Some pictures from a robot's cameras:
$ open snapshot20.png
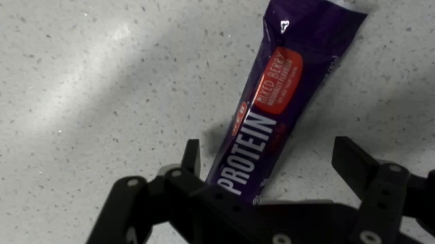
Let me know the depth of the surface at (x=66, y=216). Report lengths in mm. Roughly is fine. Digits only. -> 205
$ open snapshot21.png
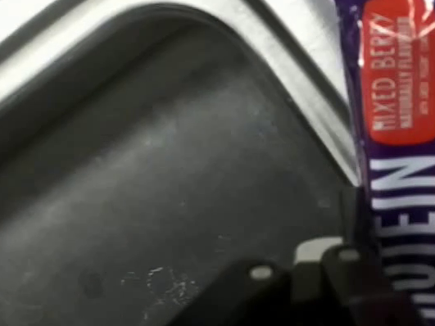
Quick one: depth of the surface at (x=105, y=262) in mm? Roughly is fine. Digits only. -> 483
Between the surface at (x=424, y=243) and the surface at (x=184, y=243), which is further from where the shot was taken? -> surface at (x=184, y=243)
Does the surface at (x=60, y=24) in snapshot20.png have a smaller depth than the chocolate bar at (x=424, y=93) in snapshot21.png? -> no
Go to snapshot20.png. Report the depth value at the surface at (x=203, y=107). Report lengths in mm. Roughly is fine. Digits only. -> 161
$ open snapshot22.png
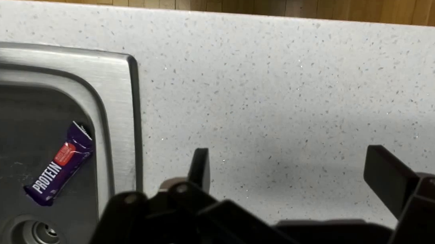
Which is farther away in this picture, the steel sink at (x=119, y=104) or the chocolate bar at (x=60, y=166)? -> chocolate bar
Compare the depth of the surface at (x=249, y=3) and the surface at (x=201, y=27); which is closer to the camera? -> surface at (x=201, y=27)
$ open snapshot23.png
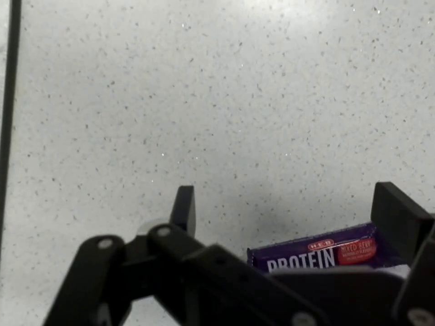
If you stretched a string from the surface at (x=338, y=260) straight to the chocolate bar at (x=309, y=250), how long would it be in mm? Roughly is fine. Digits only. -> 27
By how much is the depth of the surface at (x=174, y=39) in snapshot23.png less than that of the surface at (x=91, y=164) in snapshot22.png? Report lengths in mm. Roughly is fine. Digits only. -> 195
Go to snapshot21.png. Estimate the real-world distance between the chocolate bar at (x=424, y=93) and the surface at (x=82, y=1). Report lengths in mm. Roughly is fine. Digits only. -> 215
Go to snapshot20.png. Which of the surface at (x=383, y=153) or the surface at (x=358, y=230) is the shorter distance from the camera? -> surface at (x=358, y=230)
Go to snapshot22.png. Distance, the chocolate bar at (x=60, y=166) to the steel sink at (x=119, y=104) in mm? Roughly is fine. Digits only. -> 214
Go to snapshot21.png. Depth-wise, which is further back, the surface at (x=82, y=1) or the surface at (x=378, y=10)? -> surface at (x=82, y=1)
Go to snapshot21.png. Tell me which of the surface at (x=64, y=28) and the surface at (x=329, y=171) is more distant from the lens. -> surface at (x=329, y=171)
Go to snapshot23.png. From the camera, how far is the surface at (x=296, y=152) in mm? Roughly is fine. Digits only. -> 276
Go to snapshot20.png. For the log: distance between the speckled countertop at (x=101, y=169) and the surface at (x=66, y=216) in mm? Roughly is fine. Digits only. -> 60
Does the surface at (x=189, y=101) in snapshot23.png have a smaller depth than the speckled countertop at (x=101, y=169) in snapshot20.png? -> no
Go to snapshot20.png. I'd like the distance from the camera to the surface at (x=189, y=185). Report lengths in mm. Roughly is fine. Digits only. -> 102
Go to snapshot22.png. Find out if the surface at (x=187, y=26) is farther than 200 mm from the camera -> yes
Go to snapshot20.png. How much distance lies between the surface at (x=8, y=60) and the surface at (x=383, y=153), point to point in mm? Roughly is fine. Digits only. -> 251
